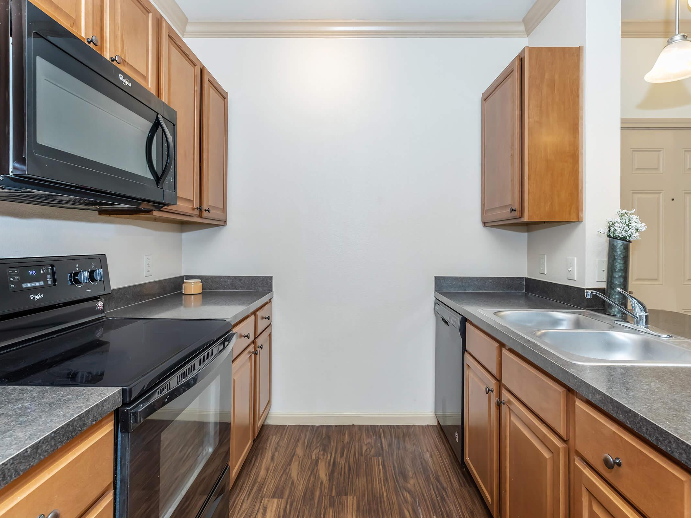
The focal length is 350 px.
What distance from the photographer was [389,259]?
7.99 ft

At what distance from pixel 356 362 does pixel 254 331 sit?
826 millimetres

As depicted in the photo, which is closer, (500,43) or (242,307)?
(242,307)

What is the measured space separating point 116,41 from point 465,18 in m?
2.10

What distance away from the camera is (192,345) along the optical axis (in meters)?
1.11

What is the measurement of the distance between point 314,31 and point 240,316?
1.96 m

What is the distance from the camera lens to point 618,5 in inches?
69.6

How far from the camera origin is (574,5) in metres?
1.88

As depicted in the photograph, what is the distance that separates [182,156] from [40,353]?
1.09 metres

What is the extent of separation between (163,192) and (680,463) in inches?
67.6

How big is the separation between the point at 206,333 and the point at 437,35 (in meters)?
2.40

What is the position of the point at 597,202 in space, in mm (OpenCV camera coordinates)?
(1257, -284, 1781)

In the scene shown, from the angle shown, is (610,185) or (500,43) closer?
(610,185)

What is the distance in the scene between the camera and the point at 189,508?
1058 millimetres

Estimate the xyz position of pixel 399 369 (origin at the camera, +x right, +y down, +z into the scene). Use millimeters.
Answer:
(371, 770, 2453)

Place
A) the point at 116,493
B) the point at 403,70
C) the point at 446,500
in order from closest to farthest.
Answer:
the point at 116,493, the point at 446,500, the point at 403,70

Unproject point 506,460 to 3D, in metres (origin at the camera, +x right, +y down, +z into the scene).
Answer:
(0.62, 0.78, 1.38)

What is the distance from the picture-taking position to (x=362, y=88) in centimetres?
241

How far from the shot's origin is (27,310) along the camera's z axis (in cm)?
112

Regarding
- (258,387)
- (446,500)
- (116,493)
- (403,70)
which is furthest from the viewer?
(403,70)

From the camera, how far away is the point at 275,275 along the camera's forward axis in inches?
95.8

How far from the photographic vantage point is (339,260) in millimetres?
2431

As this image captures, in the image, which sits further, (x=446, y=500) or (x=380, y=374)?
(x=380, y=374)
